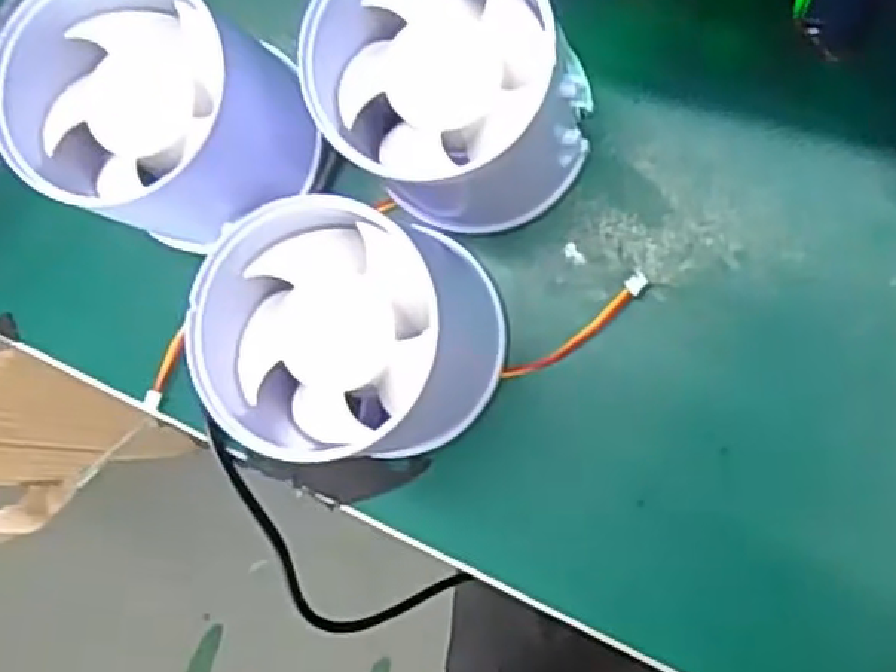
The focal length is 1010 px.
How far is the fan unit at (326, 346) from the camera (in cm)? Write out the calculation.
Opposite edges: (185, 330), (506, 330)
True size: about 7.0 cm
Size in the image = 506 - 185 = 321 px
Distance from the camera = focal length * true size / size in the image = 1010 * 7.0 / 321 = 22.0 cm
